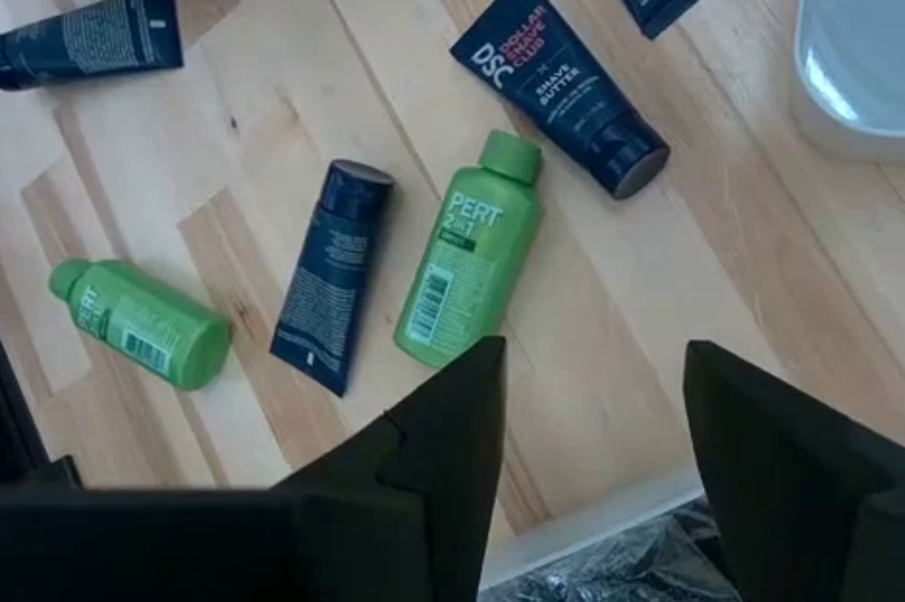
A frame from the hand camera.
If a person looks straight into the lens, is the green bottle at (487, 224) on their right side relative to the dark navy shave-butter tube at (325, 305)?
no
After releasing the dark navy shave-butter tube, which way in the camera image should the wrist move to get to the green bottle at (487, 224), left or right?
right
